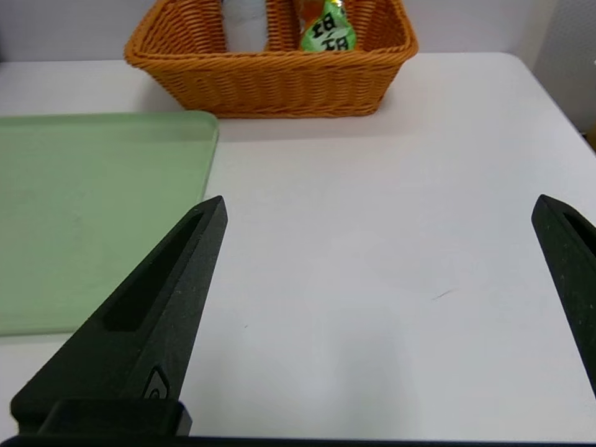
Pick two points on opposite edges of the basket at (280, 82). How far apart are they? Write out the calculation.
True span ≈ 26.3 cm
Edges: (125, 58), (408, 58)
Apparent span = 408 − 125 = 283 px
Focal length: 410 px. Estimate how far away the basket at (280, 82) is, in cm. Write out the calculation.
Distance = focal length × true span ÷ apparent span = 410 × 26.3 ÷ 283 = 38.1 cm
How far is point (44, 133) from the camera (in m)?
0.434
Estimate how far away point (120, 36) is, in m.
0.538
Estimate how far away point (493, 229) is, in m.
0.351
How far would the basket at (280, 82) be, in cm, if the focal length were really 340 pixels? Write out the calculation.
Distance = focal length × true span ÷ apparent span = 340 × 26.3 ÷ 283 = 31.6 cm
